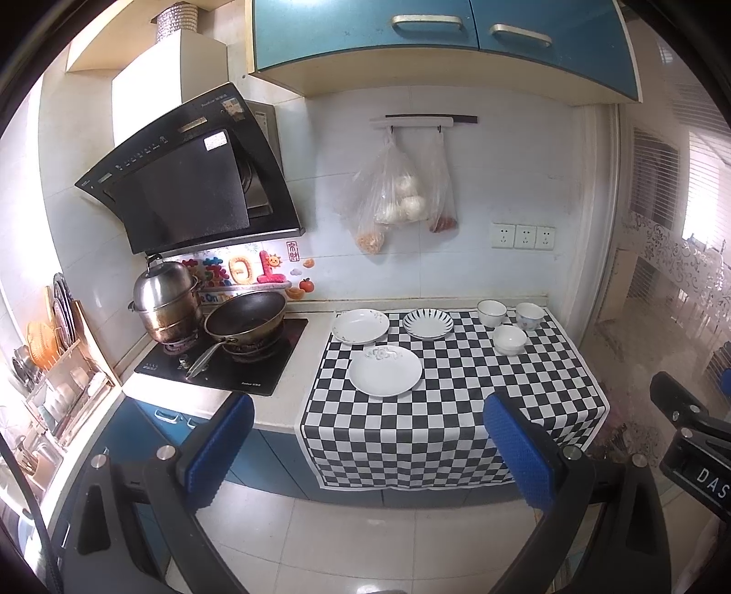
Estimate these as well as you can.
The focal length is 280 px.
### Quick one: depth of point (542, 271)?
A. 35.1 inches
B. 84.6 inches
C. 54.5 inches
A.

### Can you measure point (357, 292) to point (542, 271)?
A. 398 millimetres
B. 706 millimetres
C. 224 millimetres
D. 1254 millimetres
B.

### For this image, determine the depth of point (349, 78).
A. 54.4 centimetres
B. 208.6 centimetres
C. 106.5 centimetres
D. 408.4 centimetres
A.

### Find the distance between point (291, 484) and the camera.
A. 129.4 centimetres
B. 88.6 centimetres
B.

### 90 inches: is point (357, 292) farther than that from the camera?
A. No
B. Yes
A.

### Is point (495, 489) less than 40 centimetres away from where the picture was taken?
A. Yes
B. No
B.

